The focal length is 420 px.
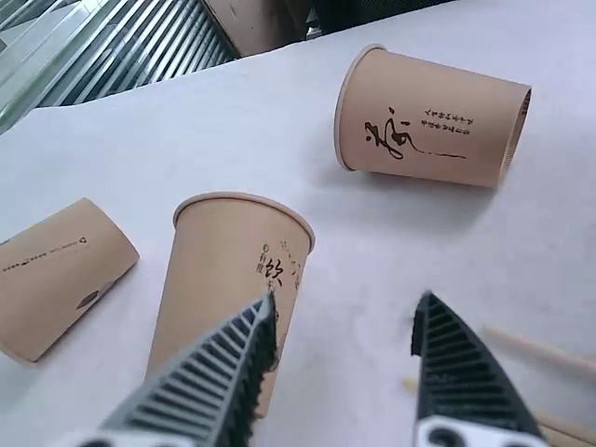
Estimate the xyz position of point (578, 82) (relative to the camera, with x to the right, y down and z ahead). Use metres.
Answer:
(0.184, -0.094, 0.277)

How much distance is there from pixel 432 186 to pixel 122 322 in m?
0.215

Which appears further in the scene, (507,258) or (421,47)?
(421,47)

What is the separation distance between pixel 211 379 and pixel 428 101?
7.22 inches

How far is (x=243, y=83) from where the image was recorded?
450mm

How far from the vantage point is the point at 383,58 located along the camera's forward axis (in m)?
0.234

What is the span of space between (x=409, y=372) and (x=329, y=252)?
0.275ft

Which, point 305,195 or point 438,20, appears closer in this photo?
point 305,195

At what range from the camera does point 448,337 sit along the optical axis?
10.1cm

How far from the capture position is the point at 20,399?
264mm

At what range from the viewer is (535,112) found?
0.272 m

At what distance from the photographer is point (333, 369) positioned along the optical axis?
20.5 centimetres

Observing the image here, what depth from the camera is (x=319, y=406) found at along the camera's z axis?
0.197m

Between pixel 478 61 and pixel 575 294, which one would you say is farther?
pixel 478 61

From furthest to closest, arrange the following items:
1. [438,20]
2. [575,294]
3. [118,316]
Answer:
[438,20]
[118,316]
[575,294]

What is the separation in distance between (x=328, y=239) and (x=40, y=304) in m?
0.169

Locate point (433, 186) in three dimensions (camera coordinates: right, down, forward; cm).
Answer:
(8.1, -2.4, 25.4)

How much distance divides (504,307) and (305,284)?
103 millimetres

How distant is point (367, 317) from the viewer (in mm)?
216

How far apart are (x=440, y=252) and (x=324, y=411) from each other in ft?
0.327

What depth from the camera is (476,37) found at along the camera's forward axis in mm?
361

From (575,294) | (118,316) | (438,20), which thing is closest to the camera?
(575,294)

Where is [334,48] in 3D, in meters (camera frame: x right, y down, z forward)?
(0.038, -0.186, 0.443)
